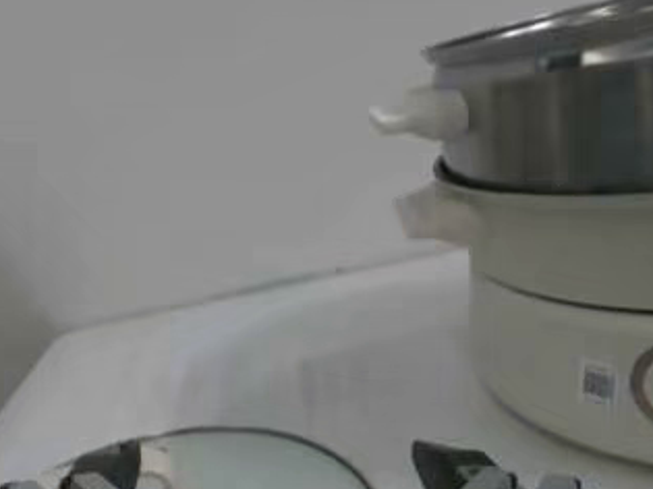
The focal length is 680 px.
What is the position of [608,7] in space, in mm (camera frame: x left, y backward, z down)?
(-195, -517, -165)

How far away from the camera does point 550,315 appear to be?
36.2cm

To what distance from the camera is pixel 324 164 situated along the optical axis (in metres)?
0.733

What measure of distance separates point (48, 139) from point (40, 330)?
22.0 cm

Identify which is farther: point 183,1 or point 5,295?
point 5,295

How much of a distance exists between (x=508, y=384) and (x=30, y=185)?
544 mm

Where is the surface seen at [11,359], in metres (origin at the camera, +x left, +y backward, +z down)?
(0.373, -0.759, 0.135)

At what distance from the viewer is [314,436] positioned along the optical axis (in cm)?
44.8

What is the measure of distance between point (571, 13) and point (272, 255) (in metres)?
0.373

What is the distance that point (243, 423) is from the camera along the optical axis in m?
0.477

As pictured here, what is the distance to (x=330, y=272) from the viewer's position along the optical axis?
0.761 meters

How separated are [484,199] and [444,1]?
396 millimetres

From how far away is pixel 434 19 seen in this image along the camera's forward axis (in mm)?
705

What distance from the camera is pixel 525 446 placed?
39.7cm

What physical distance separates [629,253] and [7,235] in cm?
63.2

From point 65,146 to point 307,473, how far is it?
47.2 centimetres

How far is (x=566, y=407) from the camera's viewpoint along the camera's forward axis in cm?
36.7

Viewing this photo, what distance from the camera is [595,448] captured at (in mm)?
363

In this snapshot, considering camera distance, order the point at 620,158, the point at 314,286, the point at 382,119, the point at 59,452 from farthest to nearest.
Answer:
the point at 314,286 → the point at 59,452 → the point at 382,119 → the point at 620,158

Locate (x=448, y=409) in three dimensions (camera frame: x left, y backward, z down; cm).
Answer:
(-7.8, -45.2, 10.8)

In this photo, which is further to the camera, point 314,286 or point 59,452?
point 314,286

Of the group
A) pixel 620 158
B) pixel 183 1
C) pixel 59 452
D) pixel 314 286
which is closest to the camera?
pixel 620 158

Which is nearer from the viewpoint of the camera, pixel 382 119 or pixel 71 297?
pixel 382 119
